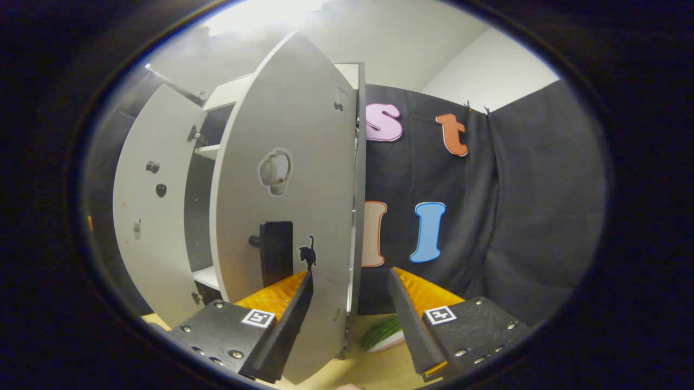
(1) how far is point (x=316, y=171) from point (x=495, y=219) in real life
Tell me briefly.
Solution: roughly 39.9 in
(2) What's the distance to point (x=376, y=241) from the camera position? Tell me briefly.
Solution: Its depth is about 28.1 in.
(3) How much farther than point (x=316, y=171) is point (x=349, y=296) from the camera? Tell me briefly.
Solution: 3.1 in, approximately.
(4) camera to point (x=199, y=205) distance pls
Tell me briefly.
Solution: It's about 17.1 in away.
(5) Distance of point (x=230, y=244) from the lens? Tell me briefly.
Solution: Point (x=230, y=244) sits about 4.3 in away.
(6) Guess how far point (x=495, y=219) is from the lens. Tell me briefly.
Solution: 28.1 in.
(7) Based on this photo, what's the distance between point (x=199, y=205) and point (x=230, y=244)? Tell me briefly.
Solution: Best guess: 20.8 in.
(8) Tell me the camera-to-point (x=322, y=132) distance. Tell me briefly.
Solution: Approximately 9.9 in.
